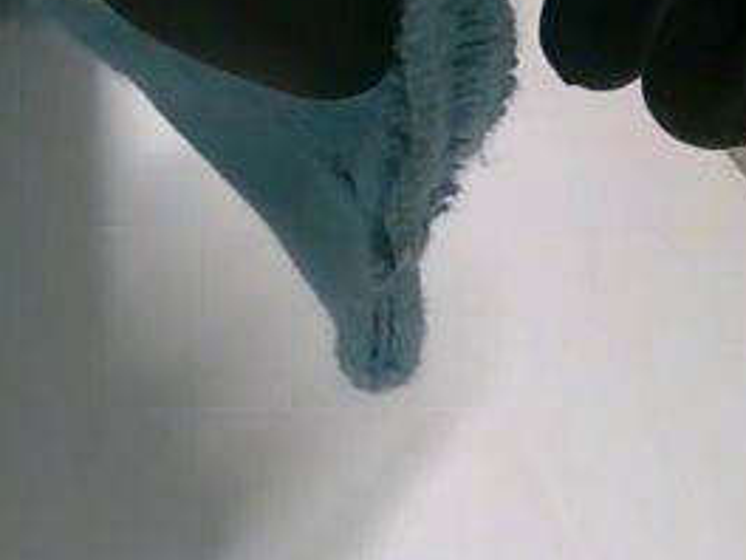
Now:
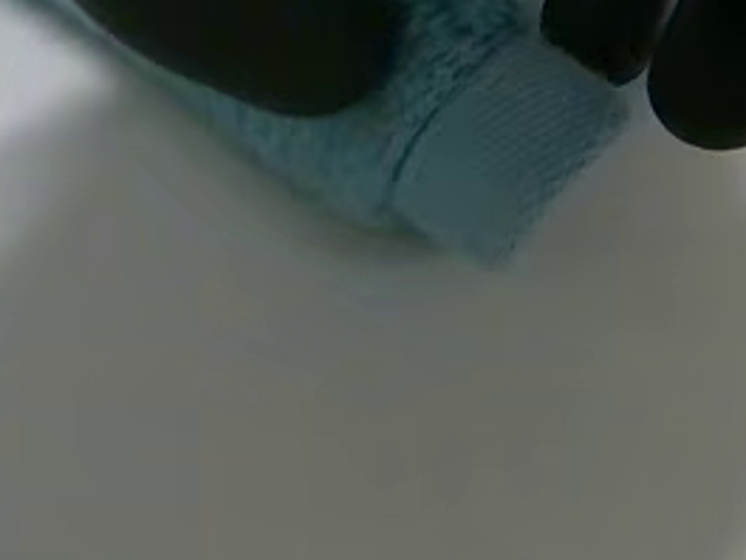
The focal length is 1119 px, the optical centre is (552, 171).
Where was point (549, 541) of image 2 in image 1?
out of view
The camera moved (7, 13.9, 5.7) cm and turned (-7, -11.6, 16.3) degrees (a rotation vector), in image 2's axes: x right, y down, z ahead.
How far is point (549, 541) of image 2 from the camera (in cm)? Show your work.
Same point in image 1: out of view, so can't triangulate
Depth by eye: about 12.2 cm
